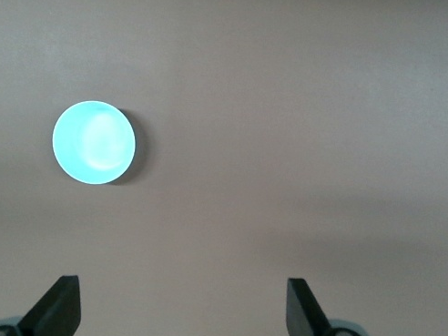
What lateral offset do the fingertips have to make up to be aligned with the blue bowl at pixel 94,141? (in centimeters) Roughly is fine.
16 cm to the left
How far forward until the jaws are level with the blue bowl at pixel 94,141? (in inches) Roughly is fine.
approximately 15 in
